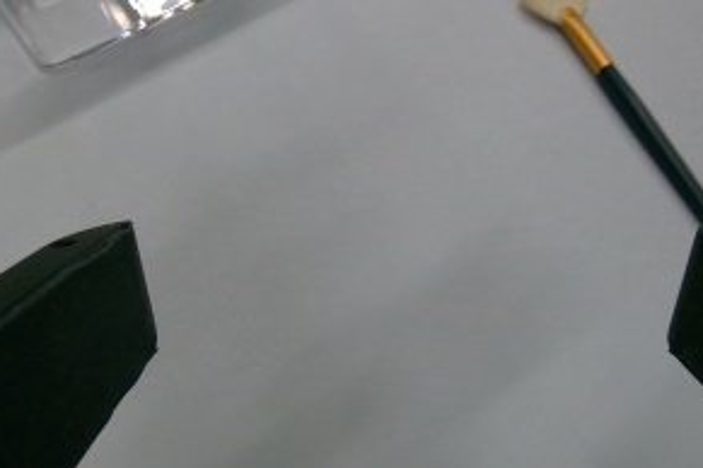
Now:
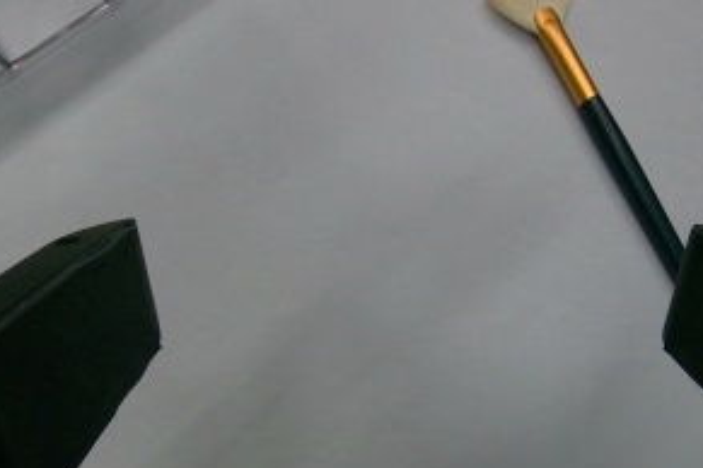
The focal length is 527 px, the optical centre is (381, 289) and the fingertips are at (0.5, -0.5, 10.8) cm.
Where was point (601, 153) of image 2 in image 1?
[619, 111]
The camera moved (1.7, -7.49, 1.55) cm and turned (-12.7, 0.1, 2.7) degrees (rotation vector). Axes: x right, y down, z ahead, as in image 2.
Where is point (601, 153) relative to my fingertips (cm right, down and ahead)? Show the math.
Match in image 1: (619, 111)
Lens distortion: small
Without the rotation = (619, 111) rotated by (12.7, -0.1, -2.7) degrees = (632, -45)
Shift in y = -45 - 153 = -198 px
Pixels from centre = -45 - 289 = -334 px
Depth = (focal length × move down - pixels from centre × move ahead) / shift = (527 × (-7.49) - (-334) × 1.55) / (-198) = (-3947.23 - (-517.7)) / (-198) = -3429.53 / (-198) = 17.3 cm
Right of the camera = (x - centre x) × depth / focal length = (601 - 381) × 17.3 / 527 = 7.2 cm
Down from the camera = (y - centre y) × depth / focal length = (153 - 289) × 17.3 / 527 = -4.5 cm
Offset = (right, down, depth) - fingertips = (7.2, -4.5, 17.3) - (0.5, -0.5, 10.8) = (6.7, -4.0, 6.5) cm
Would the fingertips close on that exact spot? no
